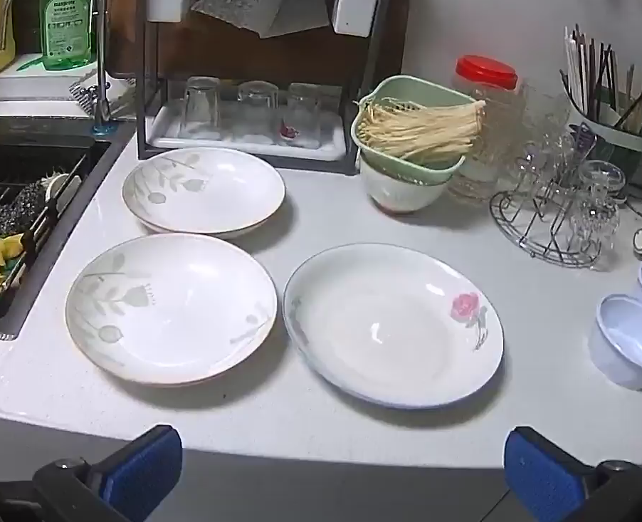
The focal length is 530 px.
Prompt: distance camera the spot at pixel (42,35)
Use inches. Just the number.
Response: 30.1

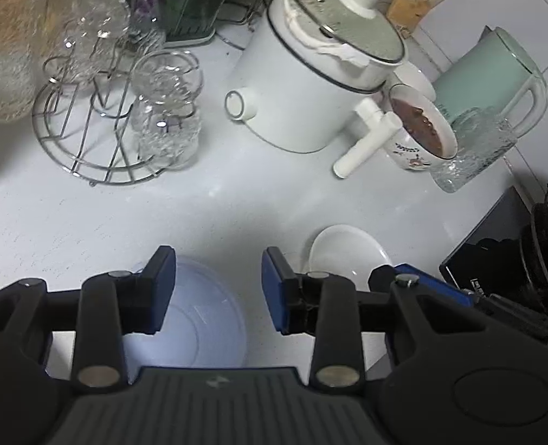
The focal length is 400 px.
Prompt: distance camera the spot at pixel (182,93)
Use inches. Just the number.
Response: 12.5

